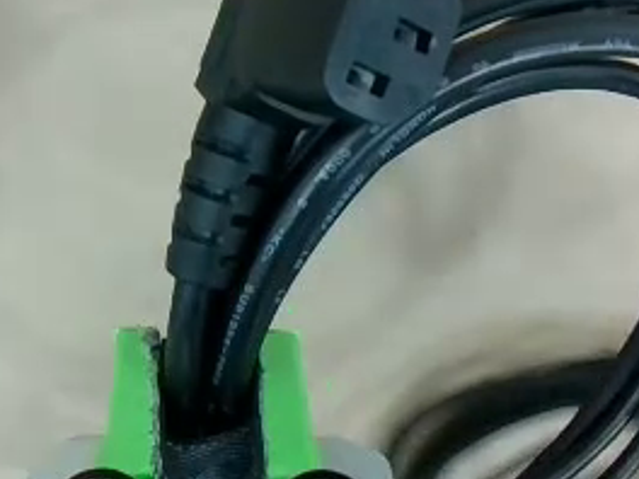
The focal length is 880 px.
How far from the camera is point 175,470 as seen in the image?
5.35 inches

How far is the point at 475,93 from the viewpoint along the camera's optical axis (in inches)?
5.09

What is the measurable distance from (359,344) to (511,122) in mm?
80

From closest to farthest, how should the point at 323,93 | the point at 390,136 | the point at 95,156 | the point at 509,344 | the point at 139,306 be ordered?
1. the point at 323,93
2. the point at 390,136
3. the point at 95,156
4. the point at 139,306
5. the point at 509,344

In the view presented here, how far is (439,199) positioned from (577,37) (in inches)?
4.78

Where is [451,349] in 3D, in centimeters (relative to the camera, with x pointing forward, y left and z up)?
(27.2, -4.2, -3.4)

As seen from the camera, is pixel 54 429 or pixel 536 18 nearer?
pixel 536 18

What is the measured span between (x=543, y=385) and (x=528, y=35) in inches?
6.77

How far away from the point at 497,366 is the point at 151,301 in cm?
11.2

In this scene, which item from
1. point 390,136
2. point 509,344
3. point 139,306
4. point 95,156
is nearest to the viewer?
point 390,136

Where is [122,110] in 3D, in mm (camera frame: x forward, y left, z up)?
(221, 51, 33)

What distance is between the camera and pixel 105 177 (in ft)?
0.750

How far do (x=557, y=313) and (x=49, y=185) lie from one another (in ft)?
0.523

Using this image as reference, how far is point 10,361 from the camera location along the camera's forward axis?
25.0 cm

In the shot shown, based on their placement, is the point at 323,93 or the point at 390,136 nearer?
the point at 323,93

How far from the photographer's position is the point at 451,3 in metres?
0.106

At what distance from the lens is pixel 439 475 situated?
0.286 meters

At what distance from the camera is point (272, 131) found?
0.119 meters

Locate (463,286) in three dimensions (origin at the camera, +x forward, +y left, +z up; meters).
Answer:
(0.262, -0.044, -0.014)

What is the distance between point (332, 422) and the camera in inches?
10.94

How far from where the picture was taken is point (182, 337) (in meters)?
0.134

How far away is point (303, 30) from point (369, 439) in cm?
20.0

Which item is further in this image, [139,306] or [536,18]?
[139,306]
